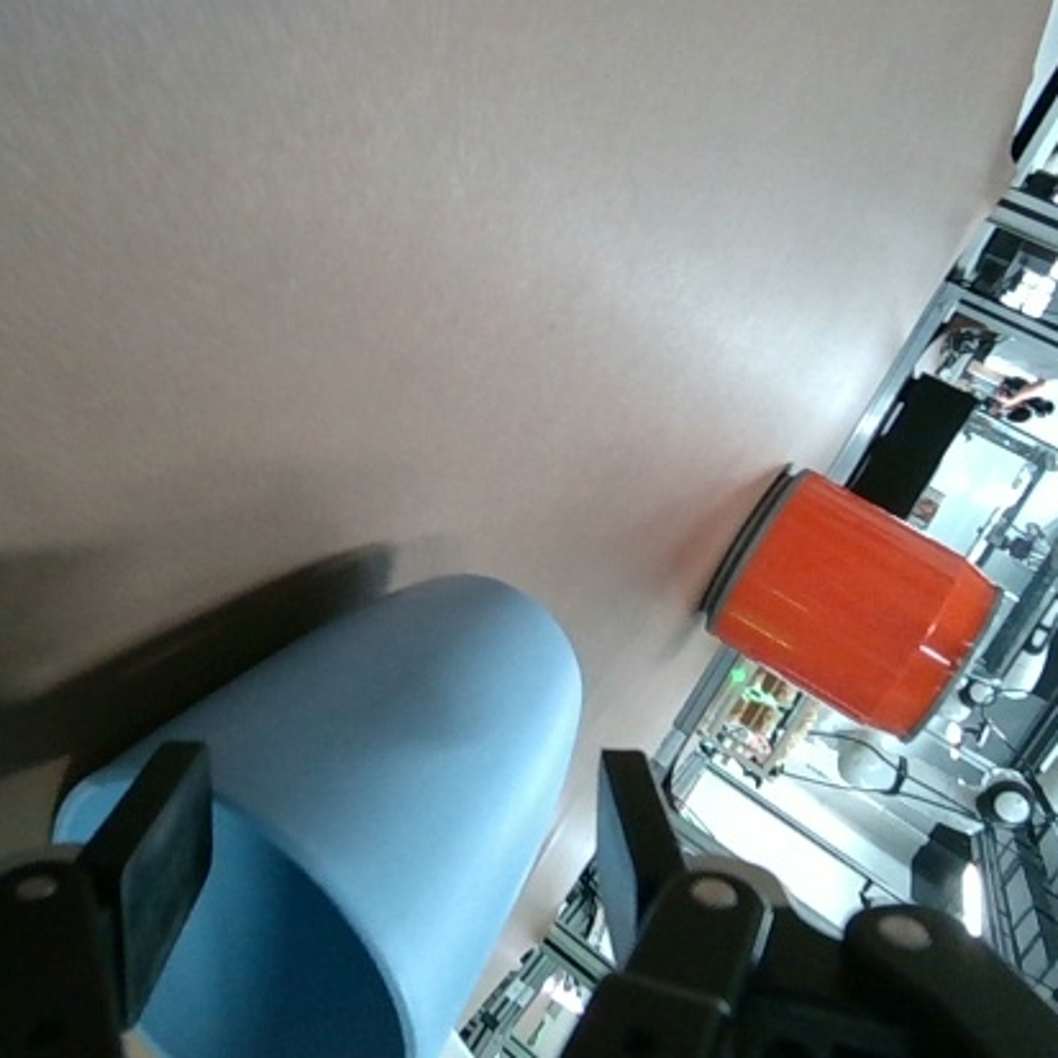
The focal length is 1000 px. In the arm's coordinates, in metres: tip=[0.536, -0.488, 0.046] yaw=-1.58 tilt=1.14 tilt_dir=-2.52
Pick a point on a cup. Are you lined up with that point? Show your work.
Cup: pixel (385, 754)
Going straight down, the gripper lands at: (387, 816)
Gap right in the picture ≈ 0.009 m
Gap up in the picture ≈ -0.002 m
Picture right, in the arm's axes = (cos(yaw), sin(yaw)) = (cos(-1.58), sin(-1.58)) = (-0.009, -1.000)
Picture up, in the arm's axes = (-sin(yaw), cos(yaw)) = (1.000, -0.009)
Move = gap right × picture right + gap up × picture up = 0.009 × (-0.009, -1.000) + (-0.002) × (1.000, -0.009) = (-0.002, -0.009) m
Target = tip + move = (0.536, -0.488) + (-0.002, -0.009) = (0.534, -0.497) m
Length of the move = √((-0.002)² + (-0.009)²) = 0.009 m
Lined up (within 0.02 m)? 0.009 < 0.02, so yes
